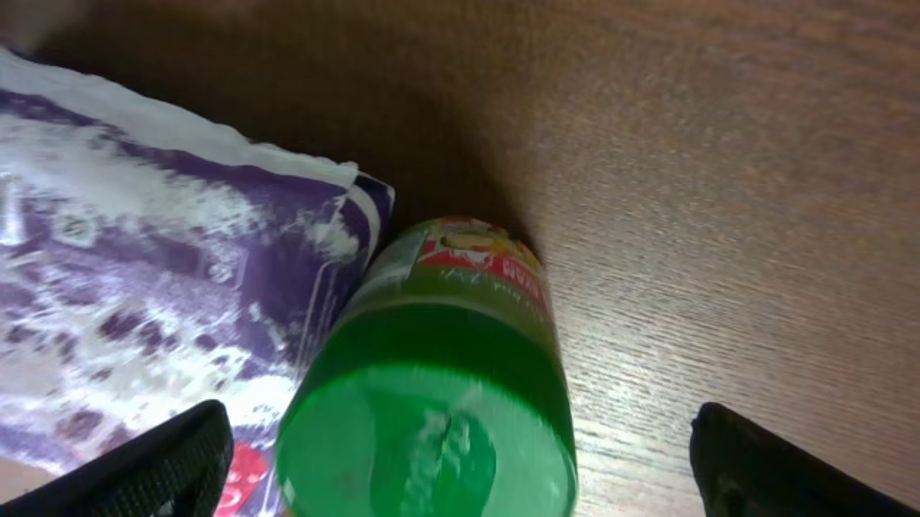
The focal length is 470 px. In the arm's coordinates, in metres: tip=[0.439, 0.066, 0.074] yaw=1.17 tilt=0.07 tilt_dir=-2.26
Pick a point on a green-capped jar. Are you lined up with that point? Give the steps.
Green-capped jar: at (426, 432)
Spot straight below the gripper: (454, 427)
Error right in the image ~ -0.006 m
Error up in the image ~ 0.001 m
Image right, in the arm's axes = (cos(yaw), sin(yaw)) = (cos(1.17), sin(1.17)) = (0.390, 0.921)
Image up, in the arm's axes = (-sin(yaw), cos(yaw)) = (-0.921, 0.390)
Move = error right * image right + error up * image up = -0.006 * (0.390, 0.921) + 0.001 * (-0.921, 0.390) = (-0.003, -0.005) m
Target = tip + move = (0.439, 0.066) + (-0.003, -0.005) = (0.436, 0.061) m
Length of the move = sqrt((-0.003)**2 + (-0.005)**2) = 0.006 m
Lined up (within 0.02 m)? 0.006 < 0.02, so yes
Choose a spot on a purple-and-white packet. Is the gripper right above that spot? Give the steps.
Purple-and-white packet: at (190, 236)
Spot straight below the gripper: (454, 427)
Error right in the image ~ -0.066 m
Error up in the image ~ 0.028 m
Image right, in the arm's axes = (cos(yaw), sin(yaw)) = (cos(1.17), sin(1.17)) = (0.390, 0.921)
Image up, in the arm's axes = (-sin(yaw), cos(yaw)) = (-0.921, 0.390)
Move = error right * image right + error up * image up = -0.066 * (0.390, 0.921) + 0.028 * (-0.921, 0.390) = (-0.052, -0.050) m
Target = tip + move = (0.439, 0.066) + (-0.052, -0.050) = (0.387, 0.016) m
Length of the move = sqrt((-0.052)**2 + (-0.050)**2) = 0.072 m
Lined up (within 0.02 m)? 0.072 >= 0.02, so no
